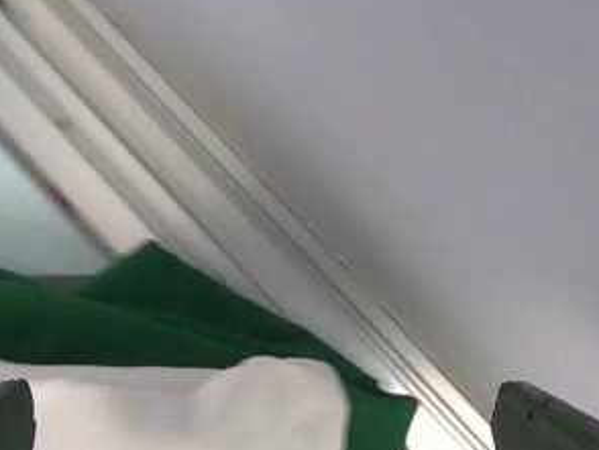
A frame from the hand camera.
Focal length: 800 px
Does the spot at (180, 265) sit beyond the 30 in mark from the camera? no
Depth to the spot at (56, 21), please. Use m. Around 0.426 m.
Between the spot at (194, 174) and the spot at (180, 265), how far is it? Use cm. Straight line: 8.9 cm.
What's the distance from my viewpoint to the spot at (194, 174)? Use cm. Around 41.5 cm.
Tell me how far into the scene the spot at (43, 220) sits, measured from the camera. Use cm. 37.9 cm, roughly.
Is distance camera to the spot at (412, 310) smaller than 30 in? yes
